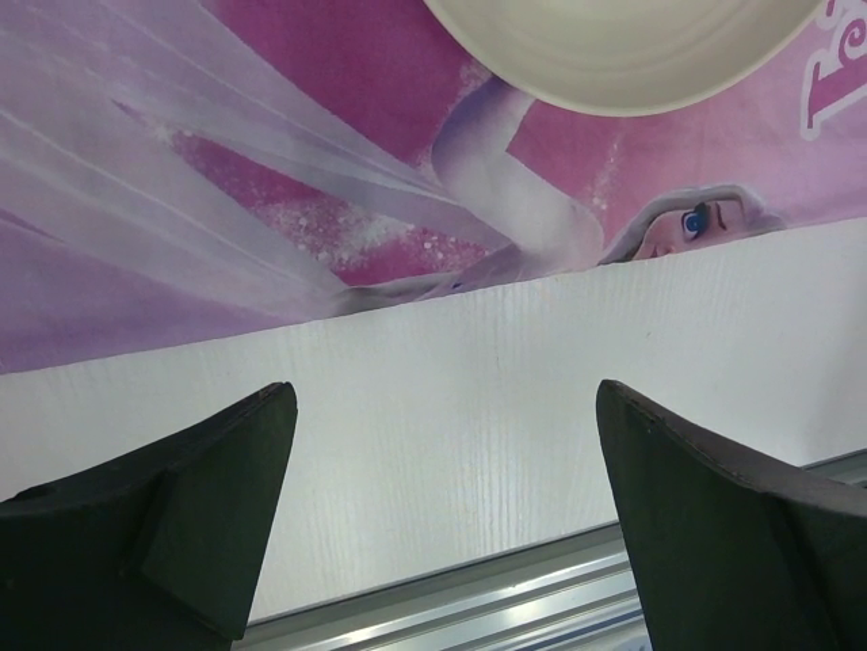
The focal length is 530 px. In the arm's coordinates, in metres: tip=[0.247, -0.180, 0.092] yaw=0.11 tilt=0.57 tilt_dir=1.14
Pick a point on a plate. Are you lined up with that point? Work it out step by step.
Plate: at (600, 57)
Where the gripper would land: (389, 307)
Error right in the picture ≈ 0.083 m
Error up in the picture ≈ 0.091 m
Picture right, in the arm's axes = (cos(yaw), sin(yaw)) = (cos(0.11), sin(0.11)) = (0.994, 0.110)
Picture up, in the arm's axes = (-sin(yaw), cos(yaw)) = (-0.110, 0.994)
Move = error right · picture right + error up · picture up = 0.083 · (0.994, 0.110) + 0.091 · (-0.110, 0.994) = (0.072, 0.100) m
Target = tip + move = (0.247, -0.180) + (0.072, 0.100) = (0.319, -0.080) m
Distance to move = √(0.072² + 0.100²) = 0.123 m
Lined up (within 0.02 m)? 0.123 ≥ 0.02, so no
